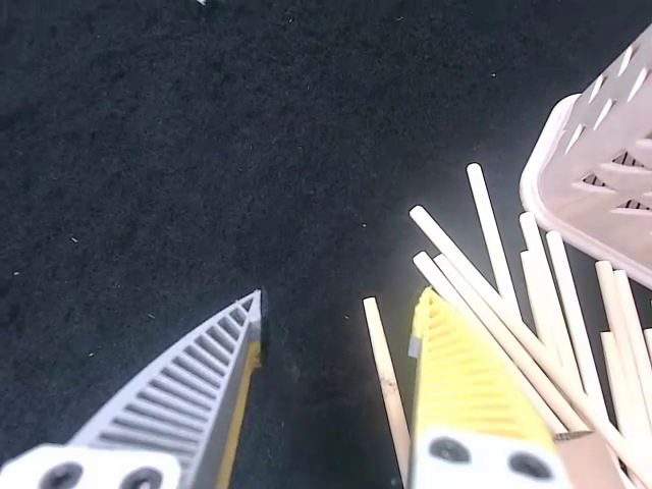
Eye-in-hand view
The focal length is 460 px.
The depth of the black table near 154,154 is 7.6 inches.
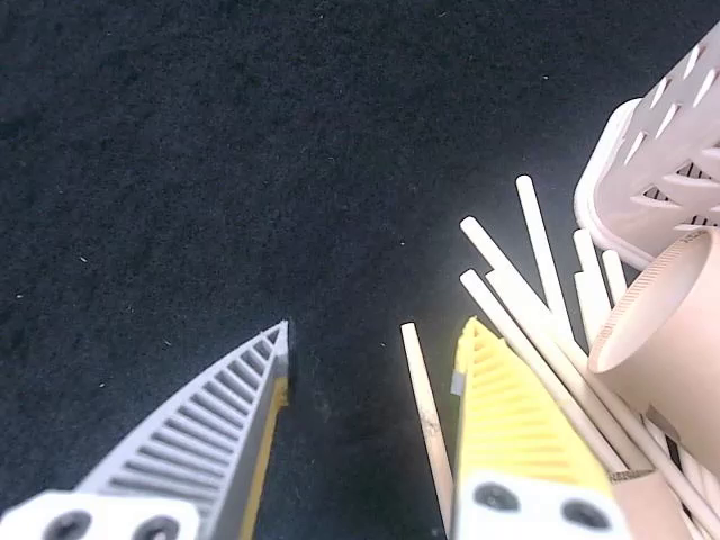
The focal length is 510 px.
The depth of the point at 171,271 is 7.1 inches.
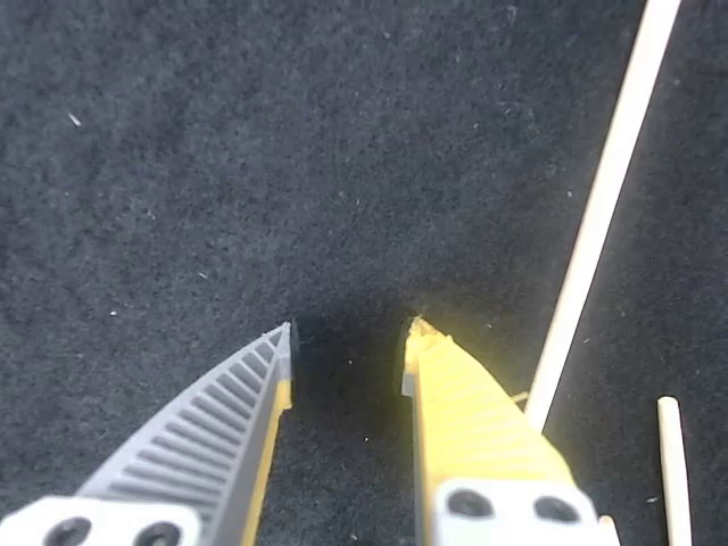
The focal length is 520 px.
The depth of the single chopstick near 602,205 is 4.7 inches.
